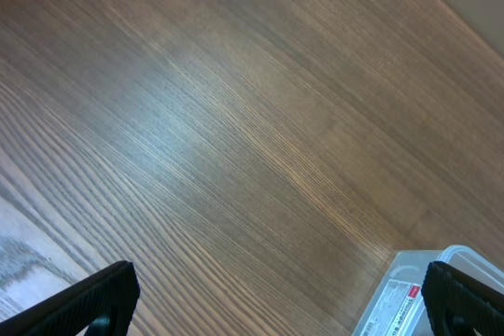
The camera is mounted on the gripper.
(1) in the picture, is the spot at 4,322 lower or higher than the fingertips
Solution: lower
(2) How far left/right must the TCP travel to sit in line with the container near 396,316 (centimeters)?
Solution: right: 10.6
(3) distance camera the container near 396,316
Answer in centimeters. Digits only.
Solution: 28.2
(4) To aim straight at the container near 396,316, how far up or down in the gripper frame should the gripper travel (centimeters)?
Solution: down: 17.6
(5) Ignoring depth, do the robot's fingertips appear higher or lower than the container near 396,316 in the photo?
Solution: higher
